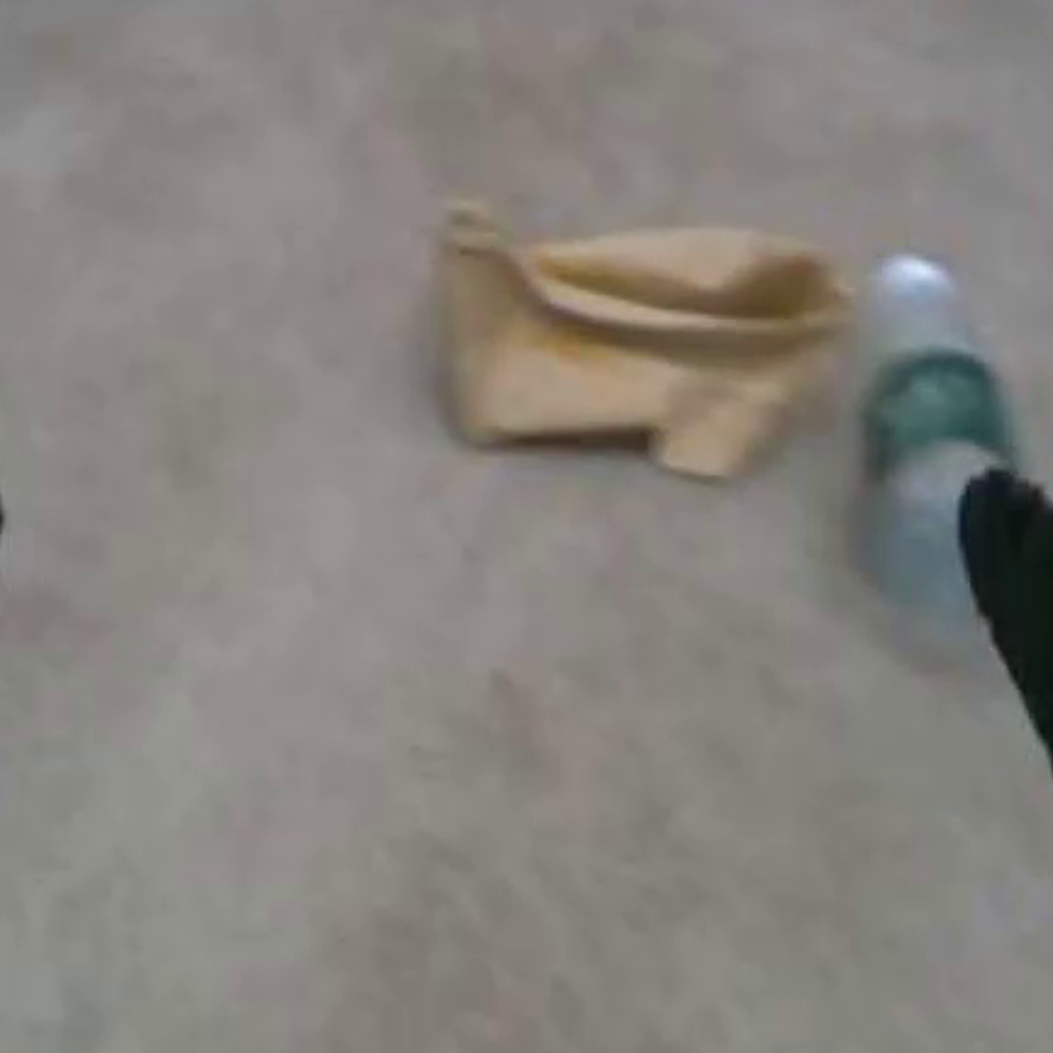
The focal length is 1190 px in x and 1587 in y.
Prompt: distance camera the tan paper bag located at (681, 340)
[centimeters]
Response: 53.4 centimeters

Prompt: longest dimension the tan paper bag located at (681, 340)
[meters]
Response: 0.176 meters

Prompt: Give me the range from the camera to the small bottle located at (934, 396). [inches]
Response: 18.8 inches

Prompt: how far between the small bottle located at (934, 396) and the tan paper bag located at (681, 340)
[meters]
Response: 0.107 meters

